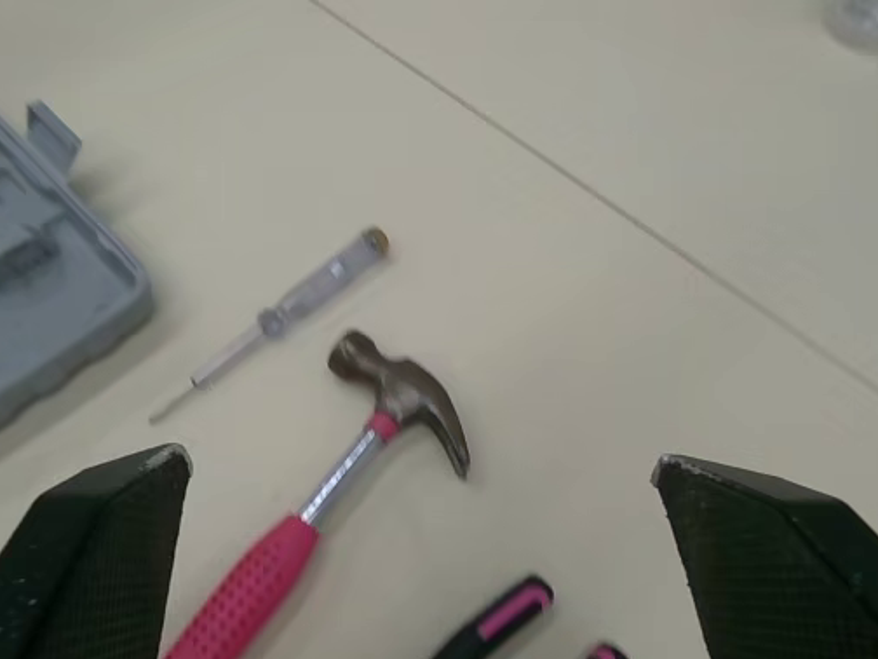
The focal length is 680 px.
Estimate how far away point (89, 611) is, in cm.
6.7
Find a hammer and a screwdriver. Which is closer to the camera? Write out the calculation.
Hammer: pixel (411, 396), depth ≈ 26.4 cm
Screwdriver: pixel (368, 248), depth ≈ 30.7 cm
Compare the depths: 26.4 < 30.7
Closer to the camera: hammer
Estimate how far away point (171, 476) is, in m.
0.093
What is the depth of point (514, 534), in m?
0.256
